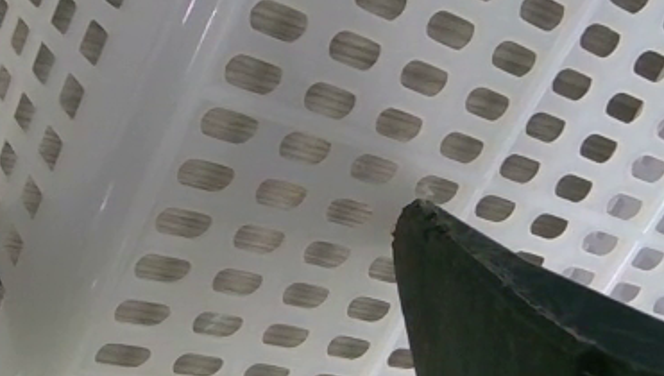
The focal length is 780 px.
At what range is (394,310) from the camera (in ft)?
0.507

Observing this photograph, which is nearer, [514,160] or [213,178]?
[213,178]

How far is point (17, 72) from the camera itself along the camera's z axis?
14.1 centimetres

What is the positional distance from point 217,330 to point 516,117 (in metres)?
0.065

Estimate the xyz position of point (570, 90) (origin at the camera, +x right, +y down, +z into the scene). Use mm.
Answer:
(42, -18, 147)

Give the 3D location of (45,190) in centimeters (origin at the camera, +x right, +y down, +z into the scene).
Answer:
(-4.9, 0.1, 12.6)

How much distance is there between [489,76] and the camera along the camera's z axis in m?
0.137

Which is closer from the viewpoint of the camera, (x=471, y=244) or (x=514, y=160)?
(x=471, y=244)

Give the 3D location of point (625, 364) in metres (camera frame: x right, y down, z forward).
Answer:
(0.026, 0.016, 0.077)

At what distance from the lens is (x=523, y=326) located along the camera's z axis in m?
0.095

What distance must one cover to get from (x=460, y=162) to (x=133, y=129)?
0.060m

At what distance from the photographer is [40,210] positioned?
12.7 centimetres

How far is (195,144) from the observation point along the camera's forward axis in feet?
0.385

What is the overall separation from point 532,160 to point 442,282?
39 mm

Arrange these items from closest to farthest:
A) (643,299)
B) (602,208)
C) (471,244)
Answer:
(471,244), (602,208), (643,299)

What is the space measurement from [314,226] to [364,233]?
1.1cm

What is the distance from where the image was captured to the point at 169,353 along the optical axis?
0.135 meters

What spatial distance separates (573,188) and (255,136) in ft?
0.227

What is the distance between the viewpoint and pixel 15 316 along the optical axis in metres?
0.129

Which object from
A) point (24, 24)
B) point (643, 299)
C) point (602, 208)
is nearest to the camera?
point (24, 24)

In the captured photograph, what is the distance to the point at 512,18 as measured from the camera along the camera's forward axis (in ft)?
0.439

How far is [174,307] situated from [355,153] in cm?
4.0

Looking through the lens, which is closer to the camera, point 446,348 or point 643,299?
point 446,348
